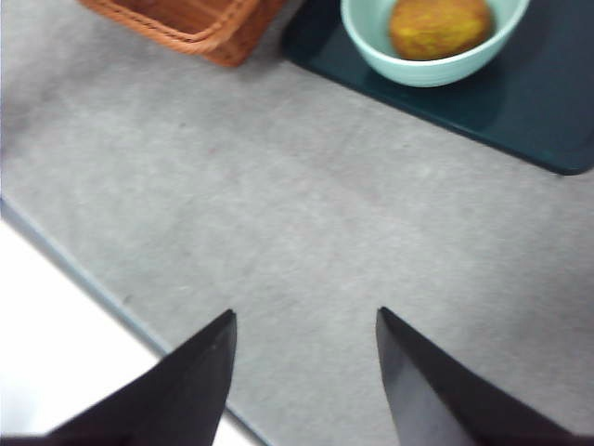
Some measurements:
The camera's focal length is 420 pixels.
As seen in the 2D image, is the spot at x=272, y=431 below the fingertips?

Yep.

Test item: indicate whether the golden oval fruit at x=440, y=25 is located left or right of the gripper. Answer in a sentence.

With respect to the fingers, the golden oval fruit at x=440, y=25 is located on the right.

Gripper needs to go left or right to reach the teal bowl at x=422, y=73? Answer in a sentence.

From the hand's current position, the teal bowl at x=422, y=73 is to the right.

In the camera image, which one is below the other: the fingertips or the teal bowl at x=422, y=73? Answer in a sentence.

In the camera image, the fingertips are below the teal bowl at x=422, y=73.

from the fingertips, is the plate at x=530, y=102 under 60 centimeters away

Yep

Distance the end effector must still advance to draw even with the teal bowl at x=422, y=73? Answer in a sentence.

Counting only the direction the gripper points, the teal bowl at x=422, y=73 is ahead of the jaw tips by 18.8 centimeters.

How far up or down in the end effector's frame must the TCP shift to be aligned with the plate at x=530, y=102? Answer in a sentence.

The up/down offset of the plate at x=530, y=102 from the tool axis, in the gripper frame, is 4.3 centimeters up.

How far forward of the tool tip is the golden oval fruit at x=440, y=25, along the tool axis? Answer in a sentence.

The golden oval fruit at x=440, y=25 lies ahead of the gripper tips, along the gripper axis, by 20.9 centimeters.

